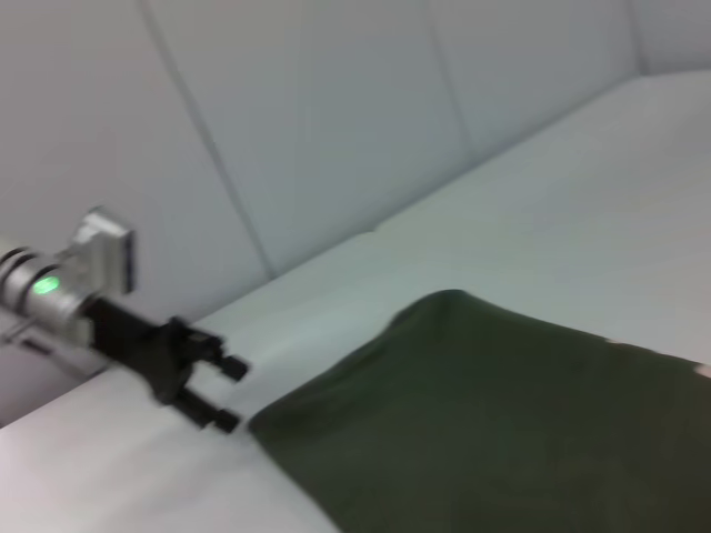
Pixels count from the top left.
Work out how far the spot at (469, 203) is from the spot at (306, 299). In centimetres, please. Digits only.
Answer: 26.7
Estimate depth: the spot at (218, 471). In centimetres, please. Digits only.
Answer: 55.6
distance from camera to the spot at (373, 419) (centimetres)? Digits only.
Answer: 52.2
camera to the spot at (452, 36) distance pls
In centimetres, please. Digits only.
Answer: 102.0
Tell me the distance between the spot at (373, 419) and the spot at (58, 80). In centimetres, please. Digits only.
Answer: 56.5
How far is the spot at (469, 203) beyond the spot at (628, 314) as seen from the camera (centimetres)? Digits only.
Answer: 39.6
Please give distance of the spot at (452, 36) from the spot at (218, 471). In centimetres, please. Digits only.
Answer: 74.0
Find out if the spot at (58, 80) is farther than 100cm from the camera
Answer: no
